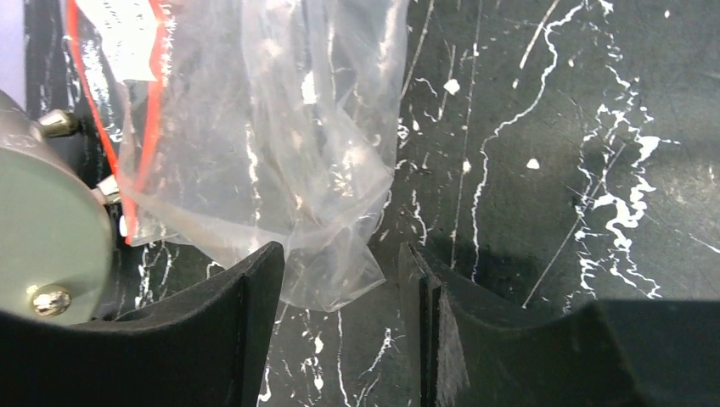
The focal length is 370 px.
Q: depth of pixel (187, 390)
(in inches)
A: 2.4
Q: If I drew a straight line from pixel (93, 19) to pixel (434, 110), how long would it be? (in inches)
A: 7.8
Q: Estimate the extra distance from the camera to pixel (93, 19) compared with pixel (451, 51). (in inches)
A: 1.8
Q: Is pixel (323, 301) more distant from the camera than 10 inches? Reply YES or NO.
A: NO
